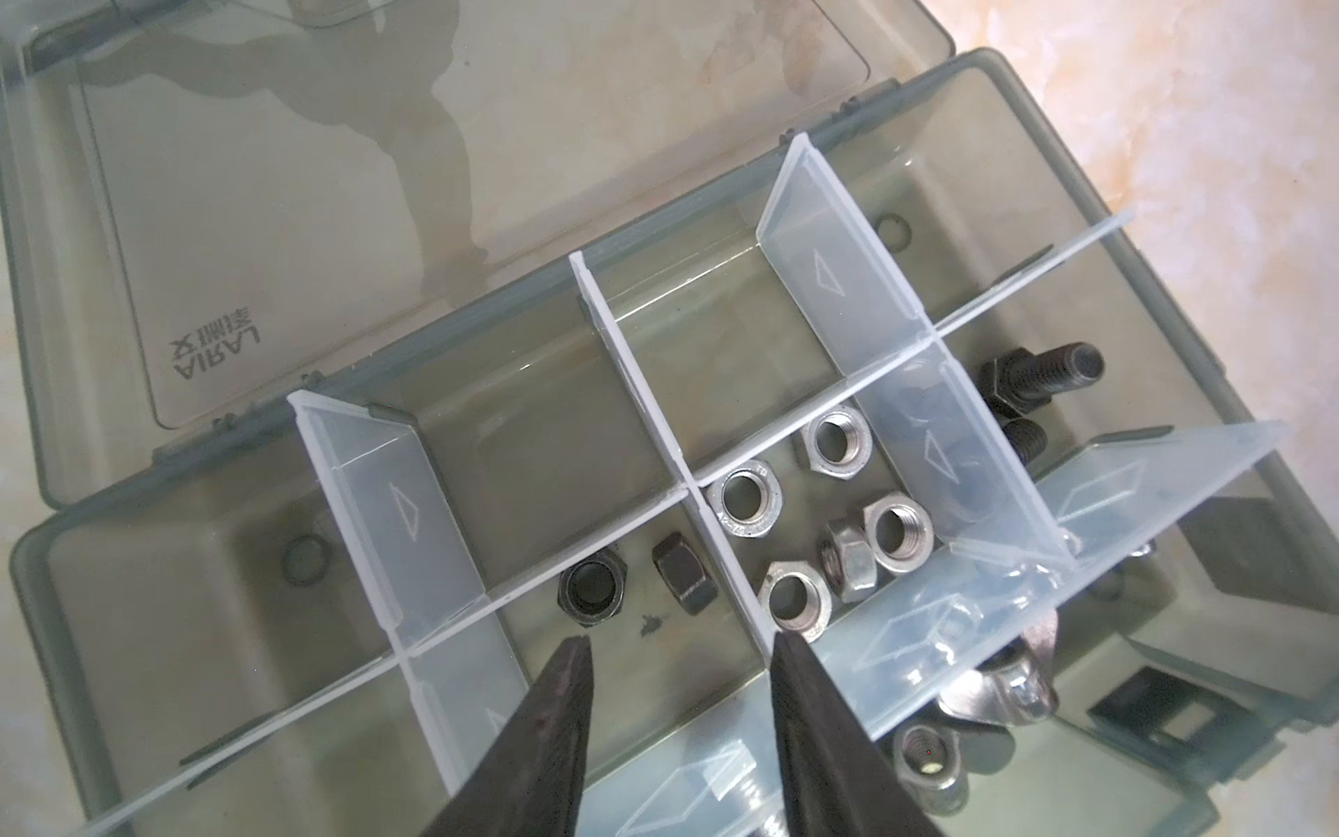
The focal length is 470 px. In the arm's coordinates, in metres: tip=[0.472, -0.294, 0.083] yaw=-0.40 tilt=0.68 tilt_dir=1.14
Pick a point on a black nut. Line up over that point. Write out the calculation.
Black nut: pixel (681, 568)
Going straight down, the gripper lands at: (666, 604)
Gap right in the image ≈ 0.004 m
Gap up in the image ≈ 0.013 m
Image right, in the arm's axes = (cos(yaw), sin(yaw)) = (cos(-0.40), sin(-0.40)) = (0.921, -0.389)
Image up, in the arm's axes = (-sin(yaw), cos(yaw)) = (0.389, 0.921)
Move = gap right · image right + gap up · image up = 0.004 · (0.921, -0.389) + 0.013 · (0.389, 0.921) = (0.009, 0.010) m
Target = tip + move = (0.472, -0.294) + (0.009, 0.010) = (0.481, -0.284) m
Length of the move = √(0.009² + 0.010²) = 0.013 m
Lined up to begin with (within 0.02 m)? 0.013 < 0.02, so yes
